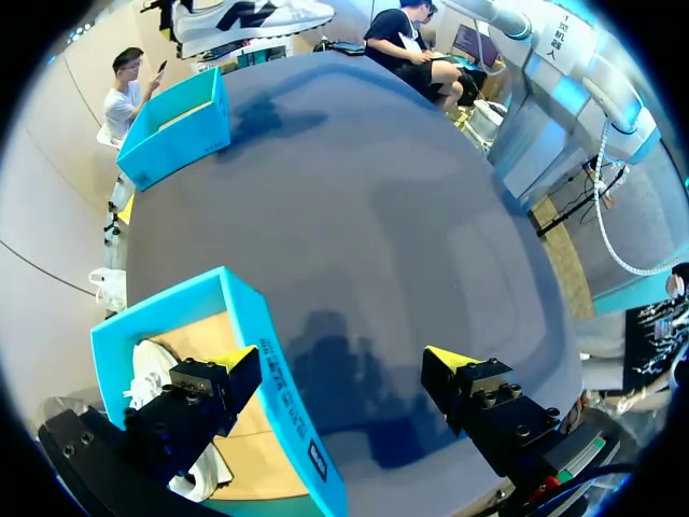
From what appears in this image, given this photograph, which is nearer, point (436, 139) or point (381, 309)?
point (381, 309)

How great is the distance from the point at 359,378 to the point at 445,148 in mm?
570

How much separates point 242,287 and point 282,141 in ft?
1.279

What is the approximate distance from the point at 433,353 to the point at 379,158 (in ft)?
1.531

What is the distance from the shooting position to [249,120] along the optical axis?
0.519 metres

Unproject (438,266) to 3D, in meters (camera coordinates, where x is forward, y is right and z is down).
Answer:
(0.384, 0.173, 0.006)

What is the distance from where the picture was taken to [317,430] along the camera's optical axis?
0.928 ft

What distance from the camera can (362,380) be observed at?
0.315 m

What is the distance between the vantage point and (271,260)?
0.376m

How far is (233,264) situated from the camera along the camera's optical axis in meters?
0.371

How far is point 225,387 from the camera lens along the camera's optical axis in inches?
2.77

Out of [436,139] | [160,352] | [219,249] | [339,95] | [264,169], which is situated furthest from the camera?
[339,95]

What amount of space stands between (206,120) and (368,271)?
49.5cm

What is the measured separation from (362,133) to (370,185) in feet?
0.589

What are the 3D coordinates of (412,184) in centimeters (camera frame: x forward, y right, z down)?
(44.6, 14.9, -16.7)

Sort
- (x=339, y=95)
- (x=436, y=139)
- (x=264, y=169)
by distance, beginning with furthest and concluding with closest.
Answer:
(x=339, y=95)
(x=436, y=139)
(x=264, y=169)

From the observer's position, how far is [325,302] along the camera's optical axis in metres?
0.356

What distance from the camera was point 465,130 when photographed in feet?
4.838

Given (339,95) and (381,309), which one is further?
(339,95)

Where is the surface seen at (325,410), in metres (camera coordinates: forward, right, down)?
(0.295, -0.026, 0.225)

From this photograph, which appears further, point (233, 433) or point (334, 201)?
point (334, 201)

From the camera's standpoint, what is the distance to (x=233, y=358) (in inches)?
3.60

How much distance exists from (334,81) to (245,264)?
2.296ft
